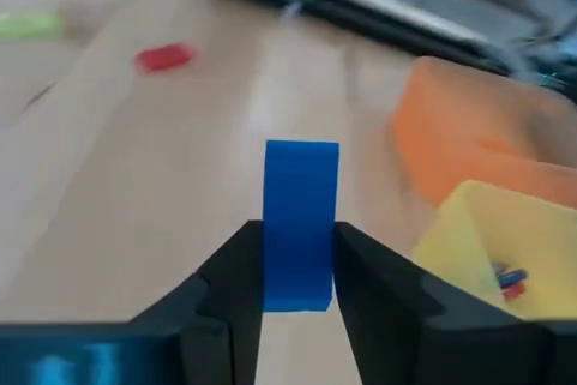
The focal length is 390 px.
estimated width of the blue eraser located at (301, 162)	0.018 m
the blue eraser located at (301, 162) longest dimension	0.044 m
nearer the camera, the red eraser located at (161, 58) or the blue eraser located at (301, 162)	the blue eraser
